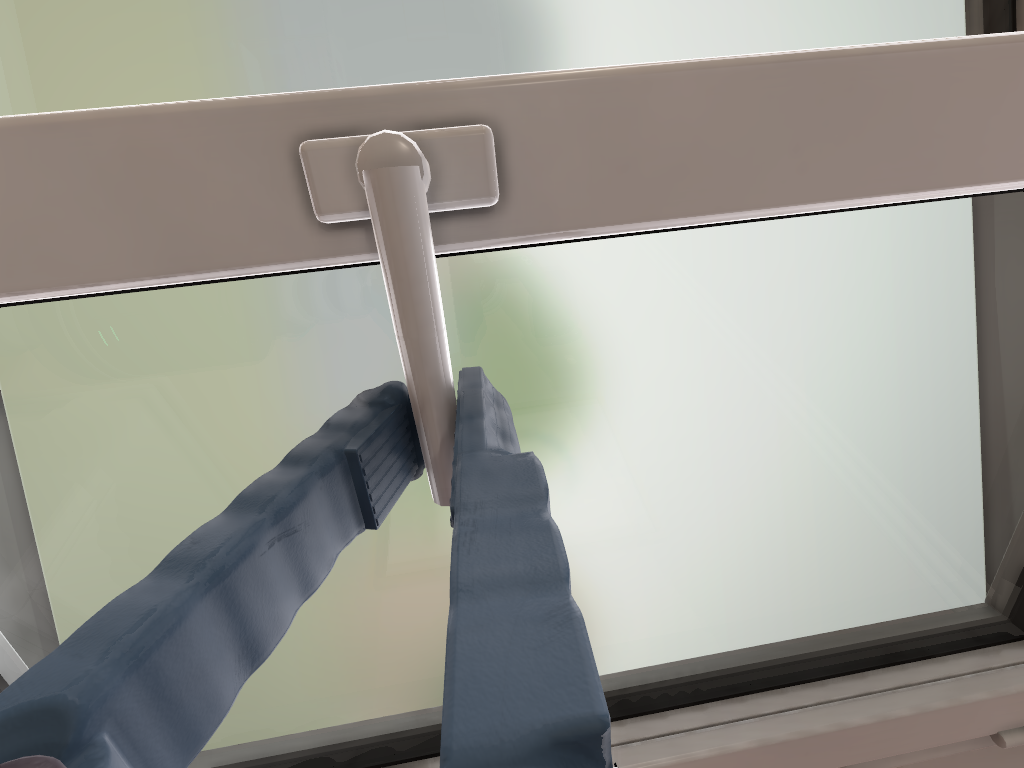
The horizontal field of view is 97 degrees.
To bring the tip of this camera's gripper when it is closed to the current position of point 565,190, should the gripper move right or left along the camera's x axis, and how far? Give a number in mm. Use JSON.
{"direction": "right", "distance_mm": 43}

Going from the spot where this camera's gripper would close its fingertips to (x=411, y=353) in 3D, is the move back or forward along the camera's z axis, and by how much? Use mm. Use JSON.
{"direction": "back", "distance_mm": 43}

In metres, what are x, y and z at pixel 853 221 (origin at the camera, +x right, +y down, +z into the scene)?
(0.335, -0.160, 0.446)

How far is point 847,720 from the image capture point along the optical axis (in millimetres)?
366

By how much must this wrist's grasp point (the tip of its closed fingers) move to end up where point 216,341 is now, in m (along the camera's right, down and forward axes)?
(-0.241, -0.047, 0.210)

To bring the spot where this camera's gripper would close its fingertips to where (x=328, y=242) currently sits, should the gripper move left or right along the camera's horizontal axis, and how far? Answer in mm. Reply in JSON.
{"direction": "left", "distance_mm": 52}

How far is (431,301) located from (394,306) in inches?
0.47

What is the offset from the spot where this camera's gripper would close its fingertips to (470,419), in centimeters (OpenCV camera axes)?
(0.8, 0.1, -5.1)

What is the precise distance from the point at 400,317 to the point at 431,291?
1.3 centimetres

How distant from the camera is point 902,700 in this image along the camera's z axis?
37.5 centimetres

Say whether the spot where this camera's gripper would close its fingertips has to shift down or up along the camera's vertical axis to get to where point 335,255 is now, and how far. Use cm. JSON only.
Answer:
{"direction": "up", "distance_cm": 6.1}

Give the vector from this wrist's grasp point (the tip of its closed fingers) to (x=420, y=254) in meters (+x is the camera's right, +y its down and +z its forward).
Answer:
(-0.007, -0.049, -0.054)

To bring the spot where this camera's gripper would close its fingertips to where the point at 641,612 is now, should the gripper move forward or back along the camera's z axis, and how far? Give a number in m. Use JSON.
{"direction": "forward", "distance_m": 0.266}

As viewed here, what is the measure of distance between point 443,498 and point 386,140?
124 mm

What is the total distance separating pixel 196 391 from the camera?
1.326ft

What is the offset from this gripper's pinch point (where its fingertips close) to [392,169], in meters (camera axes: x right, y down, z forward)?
(-0.013, -0.070, -0.064)

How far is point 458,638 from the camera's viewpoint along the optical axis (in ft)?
0.228

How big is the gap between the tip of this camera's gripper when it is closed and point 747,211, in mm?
149

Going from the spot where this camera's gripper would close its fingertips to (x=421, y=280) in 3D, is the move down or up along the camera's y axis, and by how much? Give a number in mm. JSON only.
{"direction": "up", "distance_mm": 42}

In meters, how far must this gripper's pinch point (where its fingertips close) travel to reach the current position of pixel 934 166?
0.231
